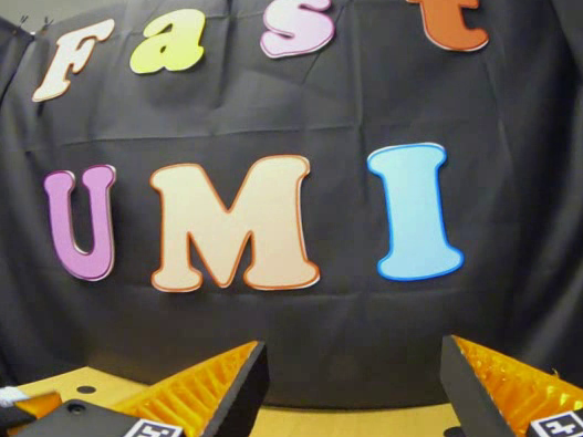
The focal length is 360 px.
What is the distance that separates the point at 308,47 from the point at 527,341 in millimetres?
956

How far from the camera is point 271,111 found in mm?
764

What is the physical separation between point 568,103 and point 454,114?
31.2 centimetres

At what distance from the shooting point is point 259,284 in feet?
2.335

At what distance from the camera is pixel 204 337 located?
723mm

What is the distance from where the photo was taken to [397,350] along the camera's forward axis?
25.69 inches

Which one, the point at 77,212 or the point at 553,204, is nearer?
the point at 553,204

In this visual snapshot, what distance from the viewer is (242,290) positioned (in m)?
0.716

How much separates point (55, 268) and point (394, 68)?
102.6 cm

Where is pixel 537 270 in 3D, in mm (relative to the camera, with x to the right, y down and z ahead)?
(518, 142, 624)

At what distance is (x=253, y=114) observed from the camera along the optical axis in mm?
768

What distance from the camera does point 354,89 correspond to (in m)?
0.737

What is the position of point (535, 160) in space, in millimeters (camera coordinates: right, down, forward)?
(521, -133, 622)

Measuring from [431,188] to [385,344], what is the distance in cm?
37.4

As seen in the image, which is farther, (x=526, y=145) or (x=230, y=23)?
(x=230, y=23)

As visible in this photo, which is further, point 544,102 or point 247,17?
point 247,17

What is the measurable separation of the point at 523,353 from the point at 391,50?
880mm

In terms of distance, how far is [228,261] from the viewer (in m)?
0.726

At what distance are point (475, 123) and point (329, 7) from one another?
0.514 m

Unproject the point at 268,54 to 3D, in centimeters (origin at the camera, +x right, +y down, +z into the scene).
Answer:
(-7.1, -44.8, 78.3)

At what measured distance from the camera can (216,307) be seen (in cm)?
72.3
